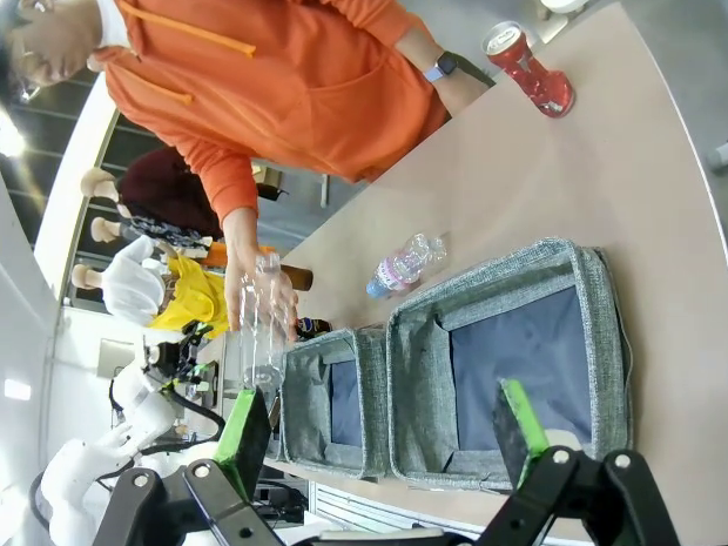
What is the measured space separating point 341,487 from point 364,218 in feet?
1.757

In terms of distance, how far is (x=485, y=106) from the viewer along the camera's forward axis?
0.582 meters

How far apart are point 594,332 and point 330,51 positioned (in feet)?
1.910

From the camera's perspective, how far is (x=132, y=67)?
60.9 centimetres

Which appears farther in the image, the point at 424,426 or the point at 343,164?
the point at 343,164

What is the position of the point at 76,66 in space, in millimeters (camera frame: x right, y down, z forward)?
(-489, -354, 545)

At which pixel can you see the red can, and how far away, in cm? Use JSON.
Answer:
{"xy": [526, 69], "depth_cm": 40.6}

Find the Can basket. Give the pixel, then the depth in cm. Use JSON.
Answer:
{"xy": [604, 334], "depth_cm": 30.9}

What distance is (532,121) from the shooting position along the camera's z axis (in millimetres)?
497

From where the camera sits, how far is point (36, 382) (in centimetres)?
396.1

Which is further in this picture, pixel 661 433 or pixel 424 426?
pixel 424 426

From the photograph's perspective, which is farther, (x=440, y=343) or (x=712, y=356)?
(x=440, y=343)

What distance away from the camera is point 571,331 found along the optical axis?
39.8cm

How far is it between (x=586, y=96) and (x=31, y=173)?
651.3 cm

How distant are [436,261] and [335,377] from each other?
0.325m

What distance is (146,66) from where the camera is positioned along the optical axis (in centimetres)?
60.9

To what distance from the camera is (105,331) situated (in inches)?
207.26

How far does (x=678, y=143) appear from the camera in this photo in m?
0.320

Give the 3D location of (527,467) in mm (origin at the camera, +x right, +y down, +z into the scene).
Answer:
(45, 53, 102)
